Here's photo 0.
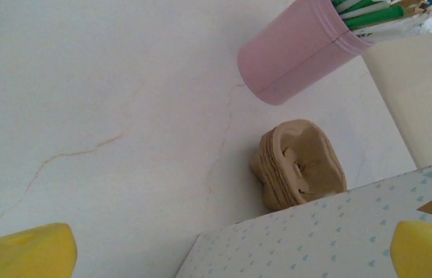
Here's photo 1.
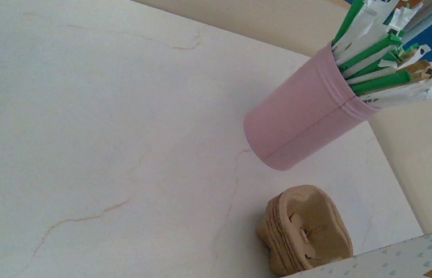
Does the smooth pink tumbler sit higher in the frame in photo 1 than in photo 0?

No.

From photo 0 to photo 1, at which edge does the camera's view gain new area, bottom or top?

Top.

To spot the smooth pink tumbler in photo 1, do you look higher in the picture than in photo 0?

No.

